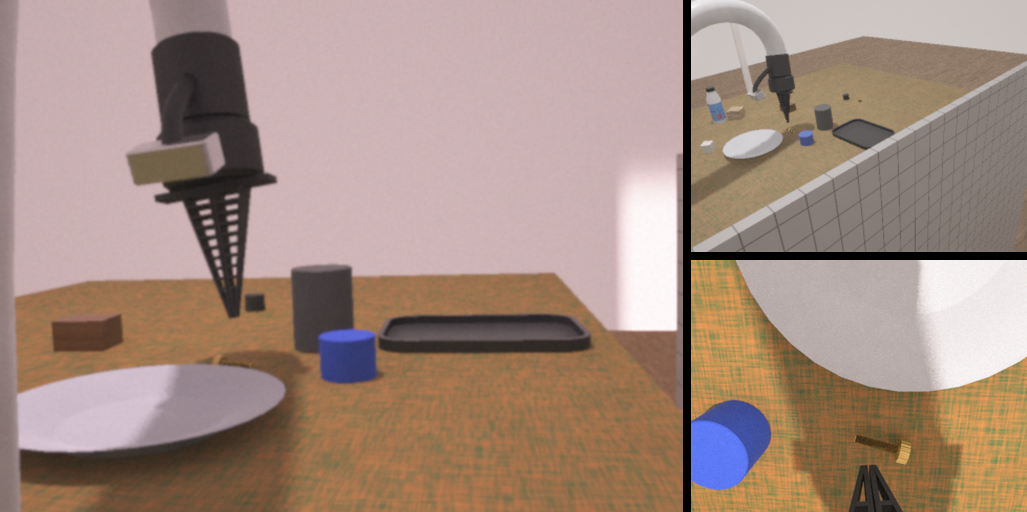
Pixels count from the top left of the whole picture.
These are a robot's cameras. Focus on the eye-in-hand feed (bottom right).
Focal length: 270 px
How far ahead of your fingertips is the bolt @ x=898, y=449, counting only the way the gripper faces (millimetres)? About 34 mm
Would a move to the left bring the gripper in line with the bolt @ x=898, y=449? No
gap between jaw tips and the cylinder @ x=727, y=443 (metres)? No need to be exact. About 0.08 m
